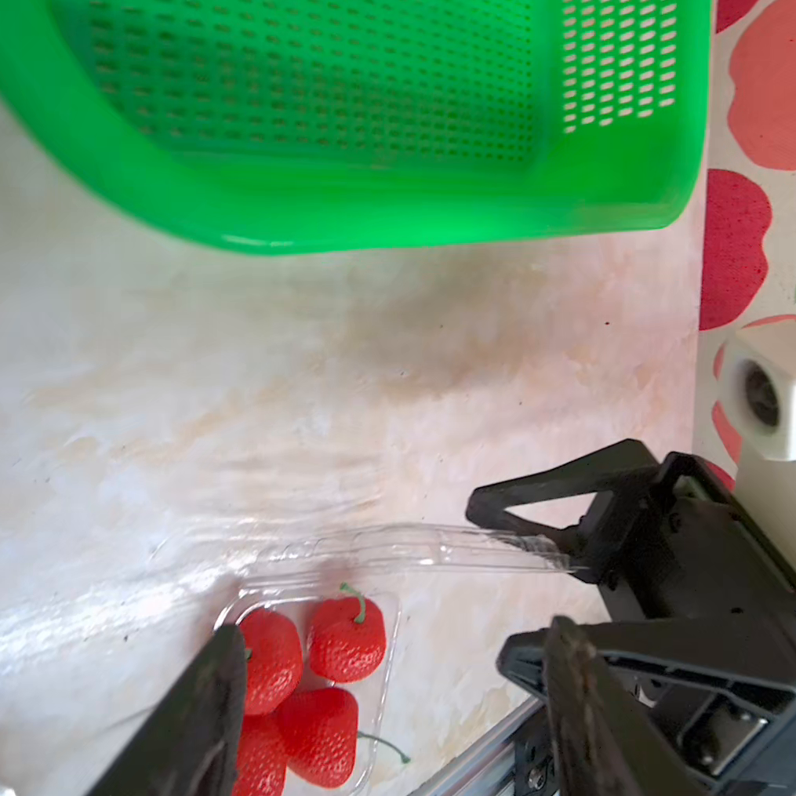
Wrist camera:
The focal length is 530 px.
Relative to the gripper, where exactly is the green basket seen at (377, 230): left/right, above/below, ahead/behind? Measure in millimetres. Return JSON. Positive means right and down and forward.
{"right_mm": -4, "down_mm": -45, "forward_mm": 97}

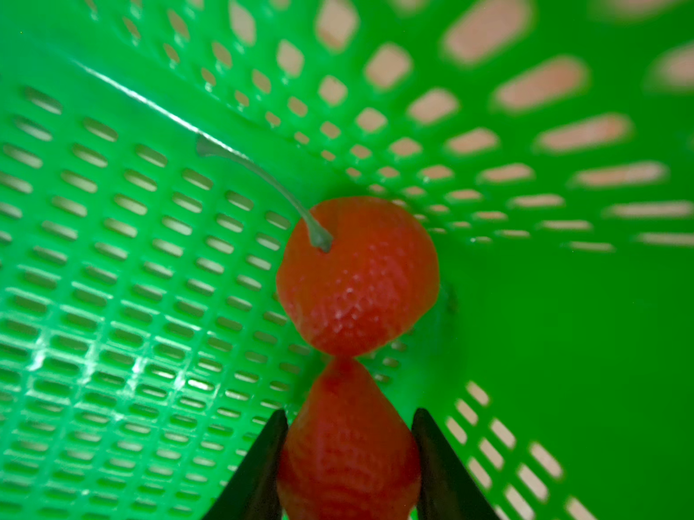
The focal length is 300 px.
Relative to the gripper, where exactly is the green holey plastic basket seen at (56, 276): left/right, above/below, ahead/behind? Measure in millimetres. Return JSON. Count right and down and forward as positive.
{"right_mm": -95, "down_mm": -40, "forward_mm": 22}

